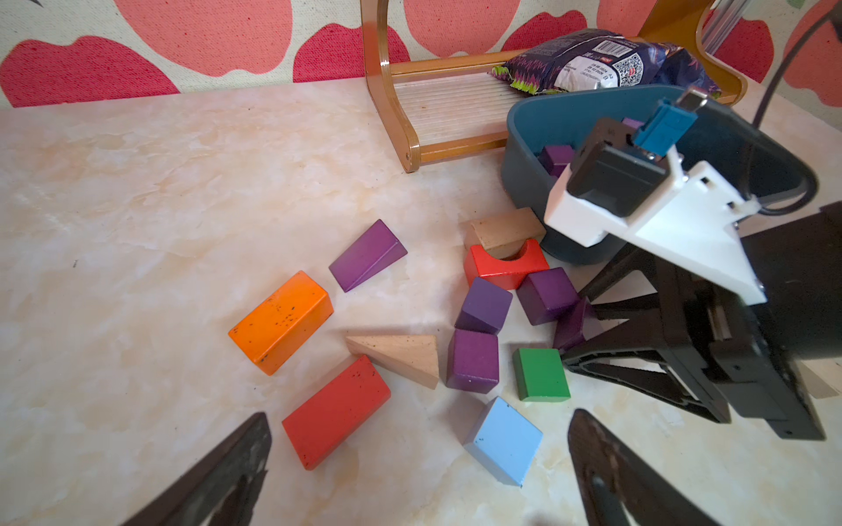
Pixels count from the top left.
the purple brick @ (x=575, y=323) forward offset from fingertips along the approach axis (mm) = 99
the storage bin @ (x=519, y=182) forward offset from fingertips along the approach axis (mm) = 210
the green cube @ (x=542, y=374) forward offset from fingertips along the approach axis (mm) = 80
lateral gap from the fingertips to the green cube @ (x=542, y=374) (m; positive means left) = -0.085
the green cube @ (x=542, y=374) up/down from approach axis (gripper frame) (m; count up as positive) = -0.067
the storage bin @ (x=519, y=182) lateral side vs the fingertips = right
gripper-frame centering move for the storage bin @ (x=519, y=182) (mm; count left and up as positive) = [-96, 22]
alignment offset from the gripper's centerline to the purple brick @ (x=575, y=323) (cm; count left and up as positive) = [-10.9, -4.2]
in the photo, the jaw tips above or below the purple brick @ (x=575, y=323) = below
